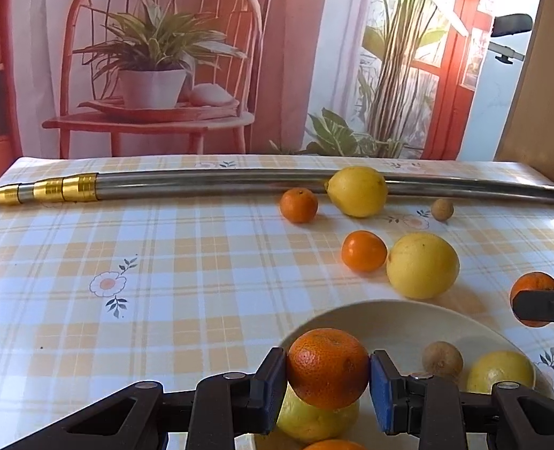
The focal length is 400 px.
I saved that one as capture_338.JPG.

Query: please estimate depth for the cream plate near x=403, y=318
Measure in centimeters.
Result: 26.9 cm
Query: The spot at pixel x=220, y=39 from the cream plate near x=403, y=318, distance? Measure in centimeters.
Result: 66.7 cm
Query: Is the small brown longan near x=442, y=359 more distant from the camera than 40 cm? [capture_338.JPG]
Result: no
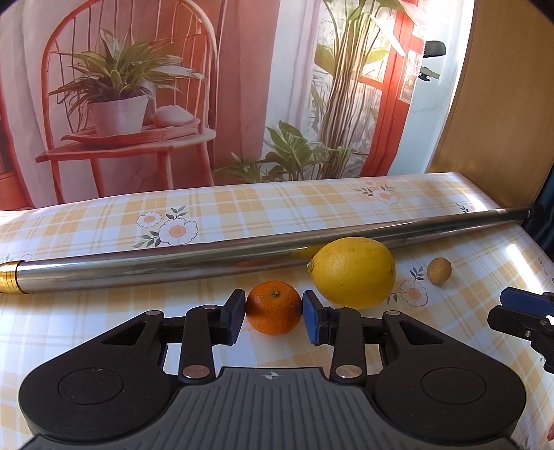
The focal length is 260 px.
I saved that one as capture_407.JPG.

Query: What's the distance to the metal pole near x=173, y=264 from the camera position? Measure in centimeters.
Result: 18.0 cm
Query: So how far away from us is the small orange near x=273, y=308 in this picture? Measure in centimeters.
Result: 14.1 cm
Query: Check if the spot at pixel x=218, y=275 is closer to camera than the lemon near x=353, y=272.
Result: no
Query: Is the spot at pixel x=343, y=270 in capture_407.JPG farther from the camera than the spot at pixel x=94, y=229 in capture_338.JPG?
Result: no
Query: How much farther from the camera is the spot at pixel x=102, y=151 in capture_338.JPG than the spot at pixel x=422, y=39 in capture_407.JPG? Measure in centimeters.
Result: 38.8 cm
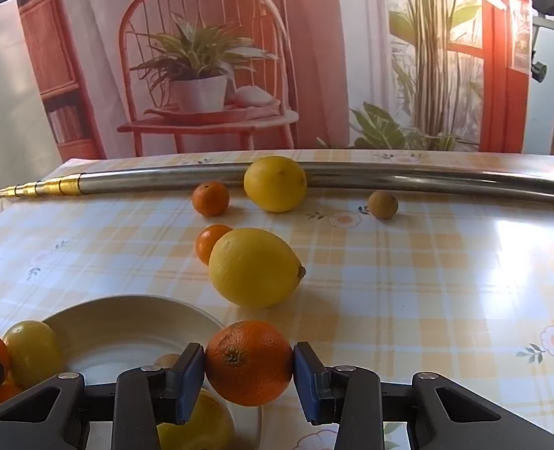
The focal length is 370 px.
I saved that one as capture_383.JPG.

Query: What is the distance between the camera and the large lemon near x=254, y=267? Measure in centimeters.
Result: 23.9 cm
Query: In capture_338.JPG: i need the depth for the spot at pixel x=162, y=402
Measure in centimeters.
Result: 9.1 cm
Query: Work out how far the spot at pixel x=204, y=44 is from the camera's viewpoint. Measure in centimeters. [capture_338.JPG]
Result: 73.1 cm
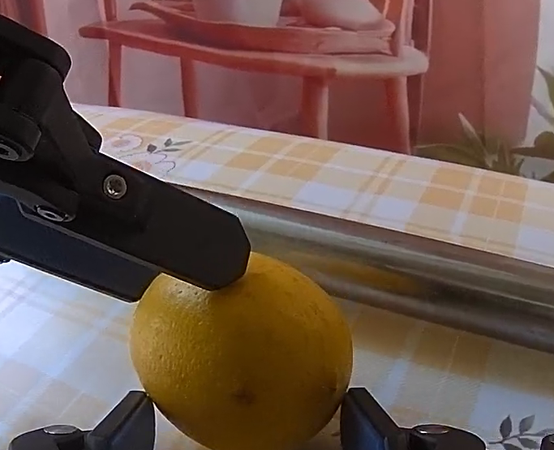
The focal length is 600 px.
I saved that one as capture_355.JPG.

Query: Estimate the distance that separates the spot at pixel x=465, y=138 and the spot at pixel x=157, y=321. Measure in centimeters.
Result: 54.8 cm
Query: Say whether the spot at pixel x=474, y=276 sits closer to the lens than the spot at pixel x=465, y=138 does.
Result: yes
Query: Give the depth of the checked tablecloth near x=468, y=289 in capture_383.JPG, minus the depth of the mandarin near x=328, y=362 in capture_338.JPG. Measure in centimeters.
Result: 13.0 cm
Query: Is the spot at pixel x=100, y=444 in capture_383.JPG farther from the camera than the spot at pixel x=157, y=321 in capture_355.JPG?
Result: yes
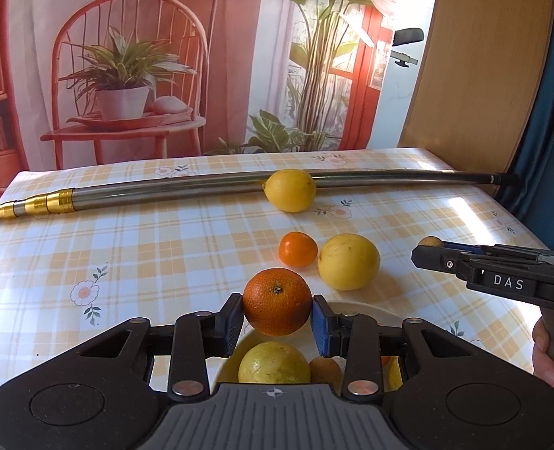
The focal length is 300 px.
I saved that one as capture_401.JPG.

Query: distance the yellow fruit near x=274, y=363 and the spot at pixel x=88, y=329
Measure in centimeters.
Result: 16.5 cm
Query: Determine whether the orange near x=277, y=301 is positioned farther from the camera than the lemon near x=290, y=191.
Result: no
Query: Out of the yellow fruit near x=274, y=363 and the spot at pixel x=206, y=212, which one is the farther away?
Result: the spot at pixel x=206, y=212
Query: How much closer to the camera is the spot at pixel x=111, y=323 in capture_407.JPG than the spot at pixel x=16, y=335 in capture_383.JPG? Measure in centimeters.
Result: 3.0 cm
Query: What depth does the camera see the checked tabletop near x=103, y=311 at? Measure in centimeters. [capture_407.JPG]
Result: 16.1 cm
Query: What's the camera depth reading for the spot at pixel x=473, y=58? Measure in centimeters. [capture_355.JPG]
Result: 57.0 cm
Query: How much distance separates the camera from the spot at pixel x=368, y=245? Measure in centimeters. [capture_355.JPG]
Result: 20.5 cm
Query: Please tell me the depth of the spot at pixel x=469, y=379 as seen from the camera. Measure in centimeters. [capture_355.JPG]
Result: 18.4 cm
